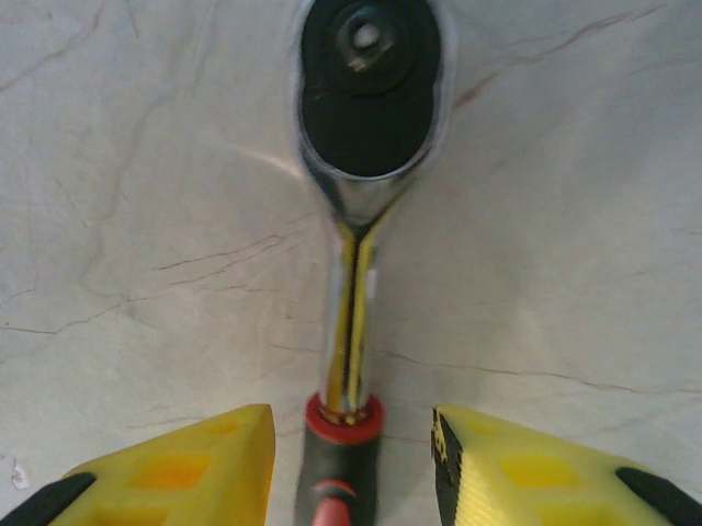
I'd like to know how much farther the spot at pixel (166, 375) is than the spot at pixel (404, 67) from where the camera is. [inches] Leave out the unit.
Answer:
1.7
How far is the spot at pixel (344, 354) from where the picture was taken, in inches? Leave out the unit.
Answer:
3.5
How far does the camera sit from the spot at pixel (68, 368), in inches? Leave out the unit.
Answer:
4.4
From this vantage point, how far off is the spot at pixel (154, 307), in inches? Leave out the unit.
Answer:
4.0
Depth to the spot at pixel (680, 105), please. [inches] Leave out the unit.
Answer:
3.0
